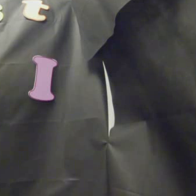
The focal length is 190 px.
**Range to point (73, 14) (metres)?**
1.241 metres

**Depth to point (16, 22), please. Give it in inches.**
43.5 inches

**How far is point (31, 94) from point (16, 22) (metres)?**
0.605 metres

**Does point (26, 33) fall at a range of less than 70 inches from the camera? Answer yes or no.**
yes

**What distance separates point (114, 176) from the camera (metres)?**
0.876 metres

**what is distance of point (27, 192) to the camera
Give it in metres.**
0.938 metres

